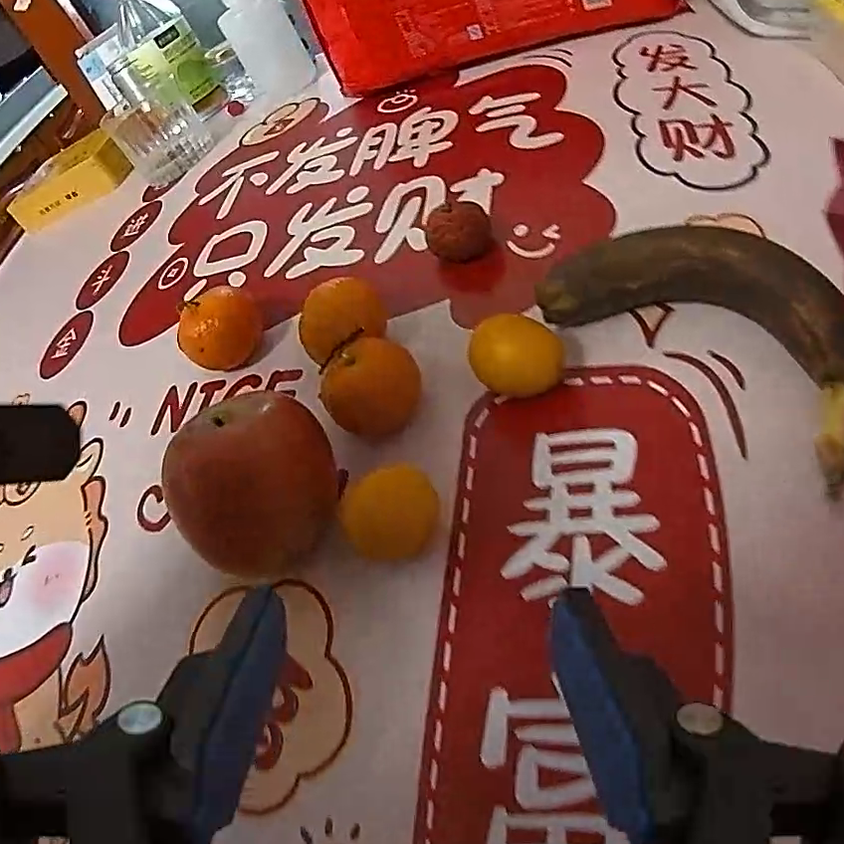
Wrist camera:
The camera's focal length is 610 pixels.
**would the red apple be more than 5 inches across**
No

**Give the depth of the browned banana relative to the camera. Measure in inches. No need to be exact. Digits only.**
8

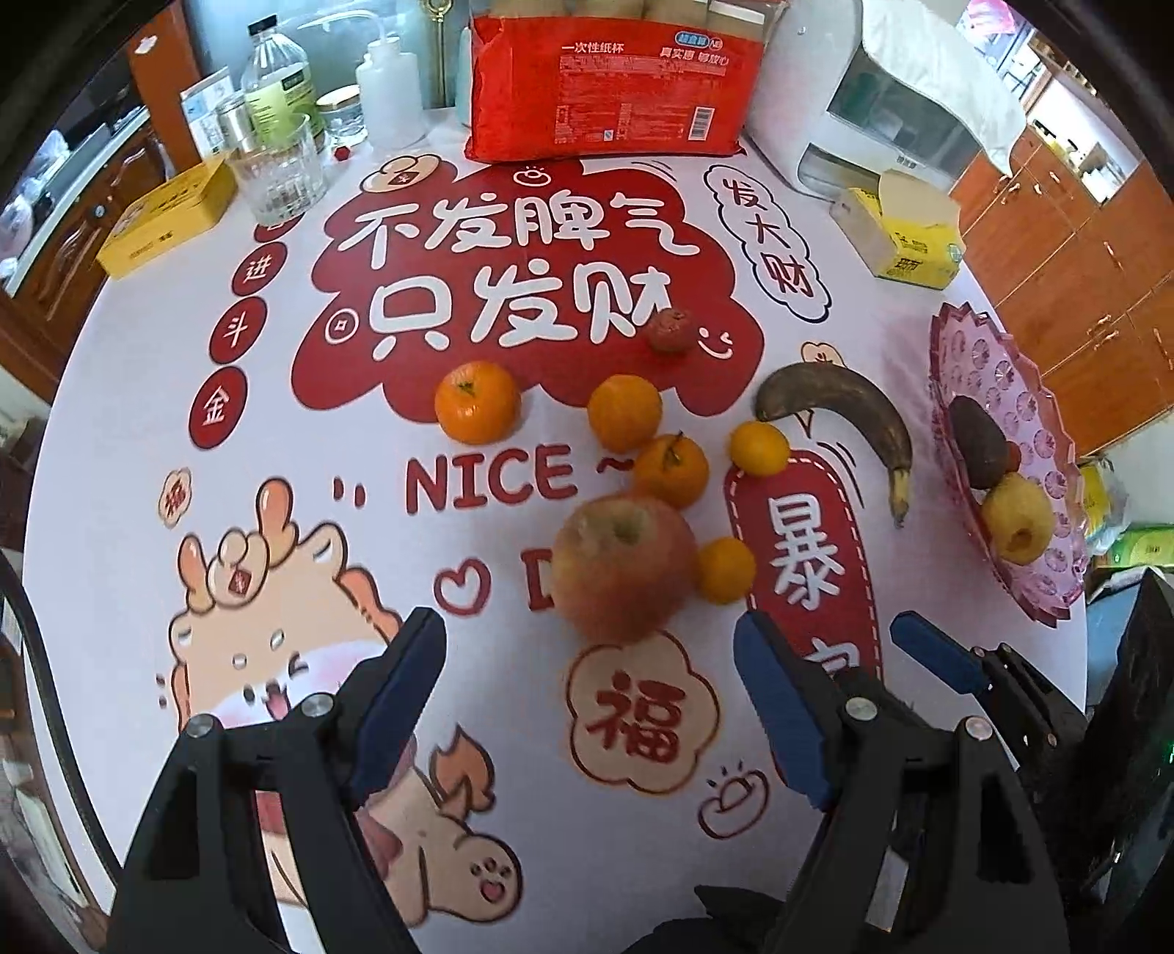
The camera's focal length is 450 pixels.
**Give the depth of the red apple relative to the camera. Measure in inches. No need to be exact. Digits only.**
7

